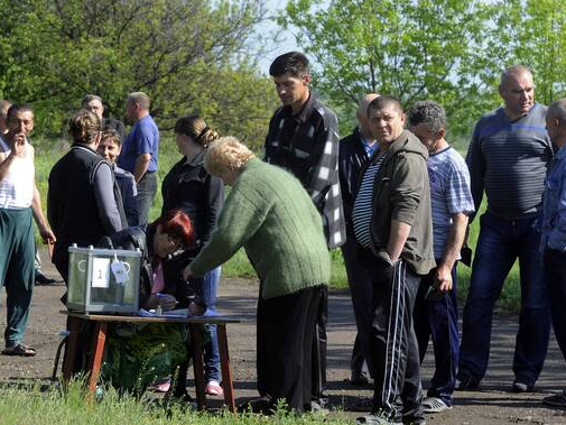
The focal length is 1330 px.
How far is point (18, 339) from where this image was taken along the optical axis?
433 inches

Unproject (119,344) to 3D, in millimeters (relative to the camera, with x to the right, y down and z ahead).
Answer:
(-1058, 855, 8639)

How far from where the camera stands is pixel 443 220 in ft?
30.5

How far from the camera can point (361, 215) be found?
338 inches

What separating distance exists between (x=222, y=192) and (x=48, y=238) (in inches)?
93.2

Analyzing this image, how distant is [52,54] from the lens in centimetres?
3857

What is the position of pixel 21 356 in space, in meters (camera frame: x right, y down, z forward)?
(-2.14, 1.17, 10.94)

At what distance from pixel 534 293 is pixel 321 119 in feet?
8.11

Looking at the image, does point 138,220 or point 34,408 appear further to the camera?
point 138,220

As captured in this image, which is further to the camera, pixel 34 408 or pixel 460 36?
pixel 460 36

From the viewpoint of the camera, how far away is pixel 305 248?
26.2 ft

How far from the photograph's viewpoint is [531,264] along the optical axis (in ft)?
33.2

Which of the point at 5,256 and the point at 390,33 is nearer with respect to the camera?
the point at 5,256

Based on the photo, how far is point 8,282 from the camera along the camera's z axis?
36.6 ft

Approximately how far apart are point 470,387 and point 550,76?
1209 inches

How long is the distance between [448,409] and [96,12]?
102ft

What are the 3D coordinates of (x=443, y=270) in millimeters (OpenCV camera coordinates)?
(1085, 395, 9020)

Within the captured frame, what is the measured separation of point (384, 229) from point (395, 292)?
1.30 feet

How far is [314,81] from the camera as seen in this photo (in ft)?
138

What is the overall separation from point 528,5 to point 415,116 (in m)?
33.0

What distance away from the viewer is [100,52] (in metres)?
36.5

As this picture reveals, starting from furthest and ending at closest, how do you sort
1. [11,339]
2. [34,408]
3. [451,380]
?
[11,339] > [451,380] > [34,408]

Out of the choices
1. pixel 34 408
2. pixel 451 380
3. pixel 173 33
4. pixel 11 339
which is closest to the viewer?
pixel 34 408
